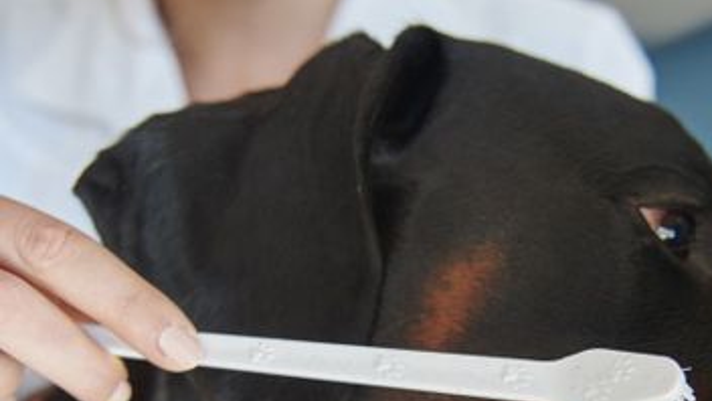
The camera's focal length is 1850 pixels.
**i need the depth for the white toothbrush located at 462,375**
About 51.9 centimetres.

